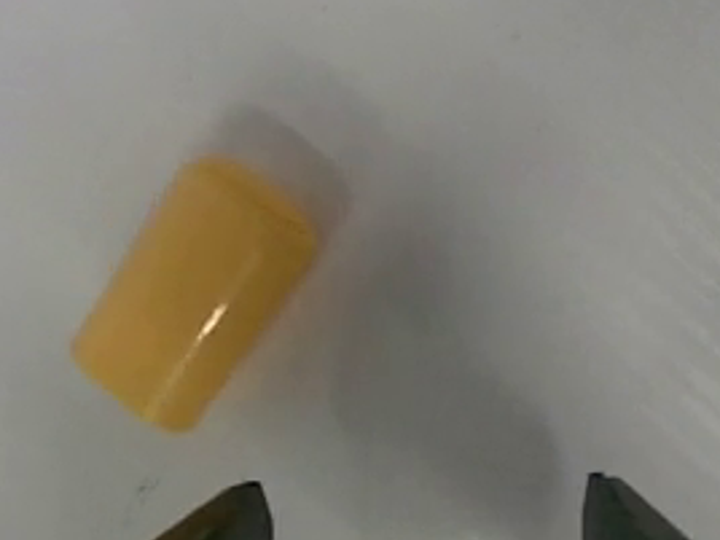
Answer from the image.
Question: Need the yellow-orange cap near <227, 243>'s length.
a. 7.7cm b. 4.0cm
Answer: b

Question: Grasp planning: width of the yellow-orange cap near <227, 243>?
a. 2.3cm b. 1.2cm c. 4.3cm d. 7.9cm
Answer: a

